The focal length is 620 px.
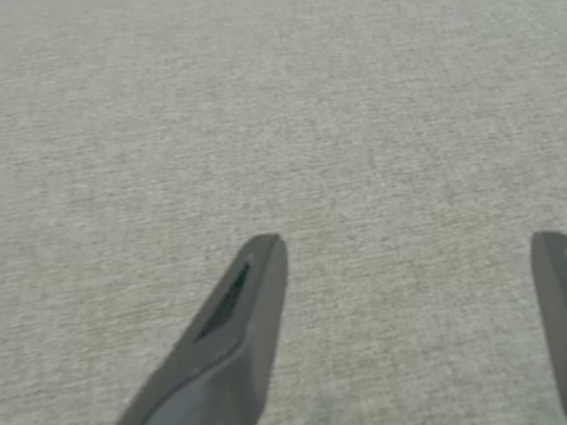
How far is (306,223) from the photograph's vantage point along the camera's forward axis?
0.18 meters

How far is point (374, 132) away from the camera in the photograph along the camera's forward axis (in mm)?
204

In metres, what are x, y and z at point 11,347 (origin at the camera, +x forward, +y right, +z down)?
(0.167, -0.064, 0.033)

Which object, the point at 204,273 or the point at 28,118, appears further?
the point at 28,118

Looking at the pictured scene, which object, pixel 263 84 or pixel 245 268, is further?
pixel 263 84

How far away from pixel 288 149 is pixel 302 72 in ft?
0.16

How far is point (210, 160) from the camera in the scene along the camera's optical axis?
0.21 m

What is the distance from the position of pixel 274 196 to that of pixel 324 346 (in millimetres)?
56

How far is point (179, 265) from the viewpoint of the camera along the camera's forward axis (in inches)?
6.95

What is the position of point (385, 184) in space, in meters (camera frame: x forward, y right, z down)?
(0.185, 0.030, -0.009)

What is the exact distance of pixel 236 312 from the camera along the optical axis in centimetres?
8.8

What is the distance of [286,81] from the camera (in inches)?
9.36

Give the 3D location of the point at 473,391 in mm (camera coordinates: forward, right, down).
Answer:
(133, 42, 40)

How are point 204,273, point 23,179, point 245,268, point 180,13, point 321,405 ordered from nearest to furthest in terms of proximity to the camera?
point 245,268 < point 321,405 < point 204,273 < point 23,179 < point 180,13

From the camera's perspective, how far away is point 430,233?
0.549ft

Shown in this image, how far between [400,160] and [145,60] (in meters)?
0.13

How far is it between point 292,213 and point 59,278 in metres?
0.06

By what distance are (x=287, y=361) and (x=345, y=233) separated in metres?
0.04

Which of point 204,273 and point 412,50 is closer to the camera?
point 204,273

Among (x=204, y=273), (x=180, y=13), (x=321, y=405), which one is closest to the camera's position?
(x=321, y=405)

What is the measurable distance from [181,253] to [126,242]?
1.8 cm

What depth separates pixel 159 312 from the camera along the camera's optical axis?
16.6cm

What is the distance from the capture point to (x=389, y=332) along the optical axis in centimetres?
14.8
